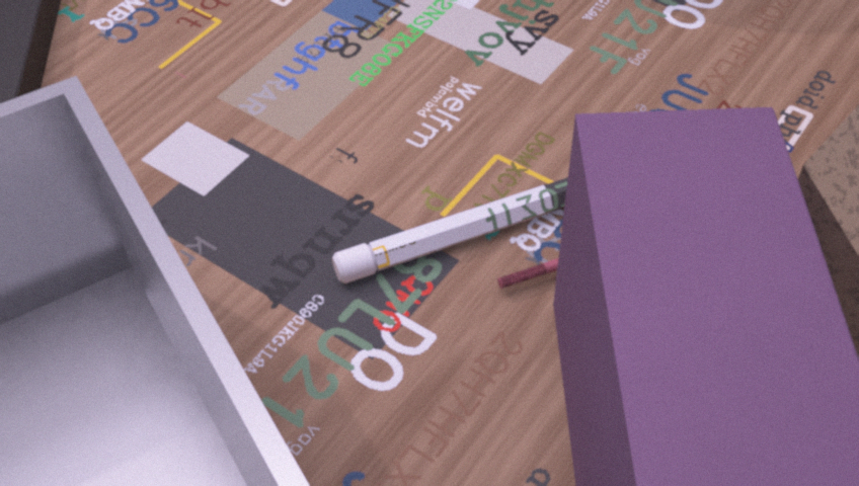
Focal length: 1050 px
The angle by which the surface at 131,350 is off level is 0°.
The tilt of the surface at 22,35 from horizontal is 0°.
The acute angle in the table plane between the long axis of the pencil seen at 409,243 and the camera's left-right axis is 23°.
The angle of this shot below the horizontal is 51°.
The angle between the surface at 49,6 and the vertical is 0°.
